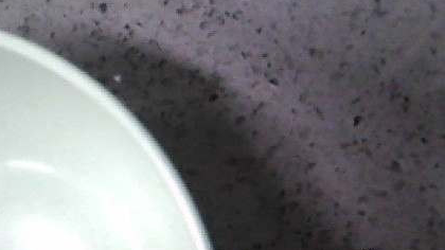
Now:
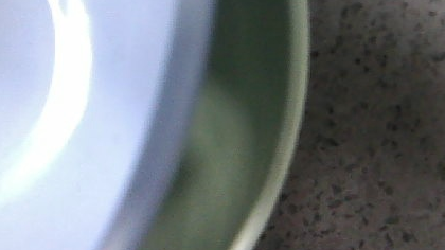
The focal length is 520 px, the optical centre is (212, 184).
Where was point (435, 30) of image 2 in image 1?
[364, 230]
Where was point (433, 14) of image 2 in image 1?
[362, 216]
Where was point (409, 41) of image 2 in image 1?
[341, 240]
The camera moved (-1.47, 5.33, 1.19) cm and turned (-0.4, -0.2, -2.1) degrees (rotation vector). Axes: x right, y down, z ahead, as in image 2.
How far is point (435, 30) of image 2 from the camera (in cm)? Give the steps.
Match in image 1: (364, 230)
Lens distortion: small
Corrected for the turn = (364, 230) rotated by (0.4, 0.2, 2.1) degrees = (364, 232)
Parallax in y = 232 - 30 = 202 px
Pixels from centre = 232 - 184 = 48 px
Depth = (focal length · move down - pixels from centre · move ahead) / parallax = (520 · 5.33 - 48 · 1.19) / 202 = (2771.6 - 57.12) / 202 = 2714.48 / 202 = 13.4 cm
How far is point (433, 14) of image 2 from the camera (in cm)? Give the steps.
Match in image 1: (362, 216)
Lens distortion: small
Corrected for the turn = (362, 216) rotated by (0.4, 0.2, 2.1) degrees = (363, 218)
Parallax in y = 218 - 14 = 204 px
Pixels from centre = 218 - 184 = 34 px
Depth = (focal length · move down - pixels from centre · move ahead) / parallax = (520 · 5.33 - 34 · 1.19) / 204 = (2771.6 - 40.46) / 204 = 2731.14 / 204 = 13.4 cm
